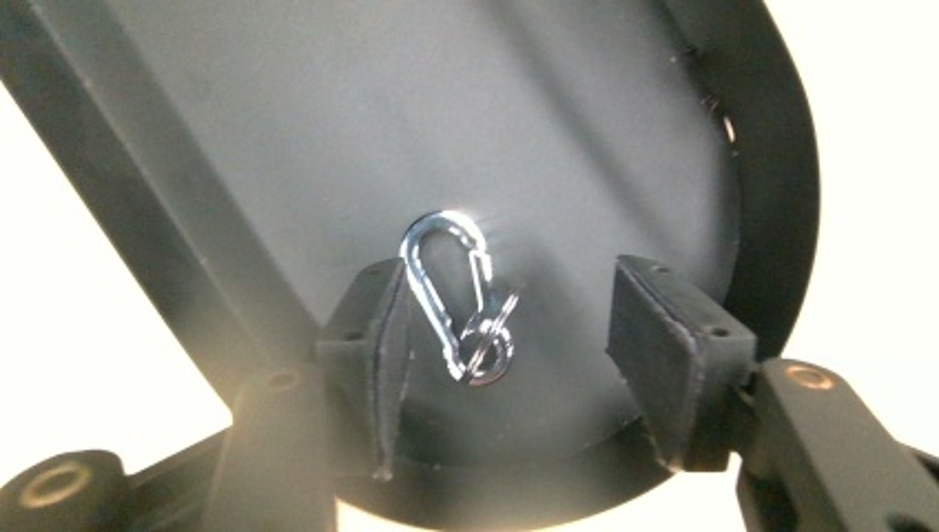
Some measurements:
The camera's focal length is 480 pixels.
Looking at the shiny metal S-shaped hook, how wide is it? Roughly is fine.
approximately 2 cm
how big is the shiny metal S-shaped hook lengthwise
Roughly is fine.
approximately 5 cm
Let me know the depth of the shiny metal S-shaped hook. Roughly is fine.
approximately 14 cm
